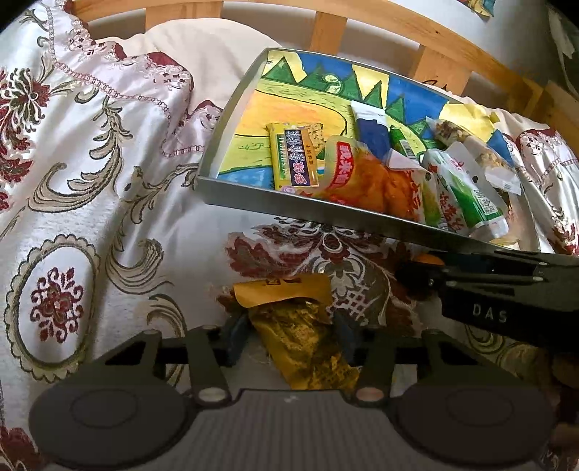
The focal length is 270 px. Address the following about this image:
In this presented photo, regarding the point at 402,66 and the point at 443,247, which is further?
the point at 402,66

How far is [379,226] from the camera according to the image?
0.686 ft

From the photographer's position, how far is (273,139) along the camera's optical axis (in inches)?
9.55

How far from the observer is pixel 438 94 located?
0.996 ft

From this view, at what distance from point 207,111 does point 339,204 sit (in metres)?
0.186

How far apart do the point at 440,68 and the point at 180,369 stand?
1.823ft

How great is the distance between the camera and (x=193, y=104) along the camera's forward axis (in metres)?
0.260

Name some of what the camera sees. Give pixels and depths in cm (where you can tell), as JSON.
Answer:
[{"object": "orange", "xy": [428, 259]}, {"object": "cream pillow", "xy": [188, 47], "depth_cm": 25.5}, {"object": "grey metal tray", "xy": [325, 212], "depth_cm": 20.2}]

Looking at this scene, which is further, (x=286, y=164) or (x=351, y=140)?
(x=286, y=164)

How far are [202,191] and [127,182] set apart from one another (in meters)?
0.062

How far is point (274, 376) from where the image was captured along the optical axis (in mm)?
140

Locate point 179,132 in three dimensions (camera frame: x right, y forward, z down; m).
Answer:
(-0.114, 0.237, -0.122)

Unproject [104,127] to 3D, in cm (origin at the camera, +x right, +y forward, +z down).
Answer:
(-15.8, 16.8, -10.5)

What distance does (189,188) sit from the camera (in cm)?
21.2

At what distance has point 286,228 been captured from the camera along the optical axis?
0.205m

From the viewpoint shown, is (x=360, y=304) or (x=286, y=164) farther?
(x=286, y=164)

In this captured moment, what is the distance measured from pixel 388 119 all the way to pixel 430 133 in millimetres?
64

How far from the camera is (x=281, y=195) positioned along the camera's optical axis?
0.193 meters
